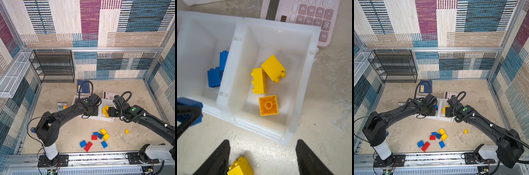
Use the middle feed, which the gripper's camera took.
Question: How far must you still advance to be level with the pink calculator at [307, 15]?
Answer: 18.1 cm.

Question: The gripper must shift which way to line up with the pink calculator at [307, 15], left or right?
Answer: Right.

